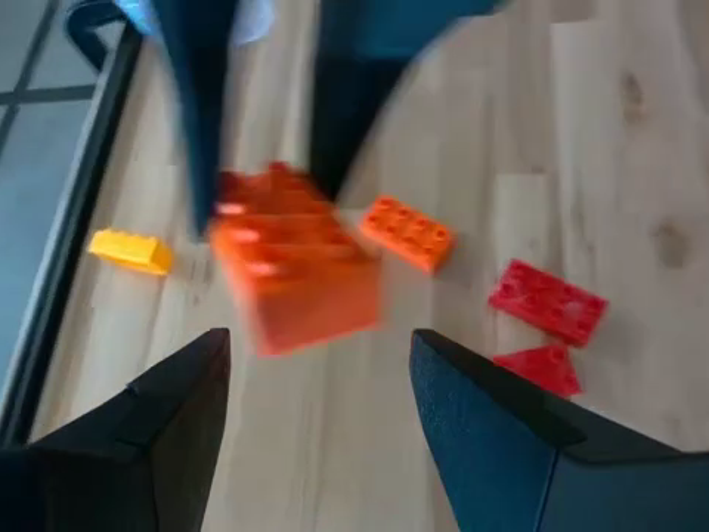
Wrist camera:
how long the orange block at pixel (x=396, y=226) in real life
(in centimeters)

6.5 cm.

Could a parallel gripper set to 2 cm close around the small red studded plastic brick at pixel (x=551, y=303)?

No.

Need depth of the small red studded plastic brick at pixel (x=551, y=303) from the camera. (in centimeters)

30.6 cm.

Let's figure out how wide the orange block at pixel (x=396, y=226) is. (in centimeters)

3.4 cm.

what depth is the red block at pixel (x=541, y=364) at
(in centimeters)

29.6 cm.

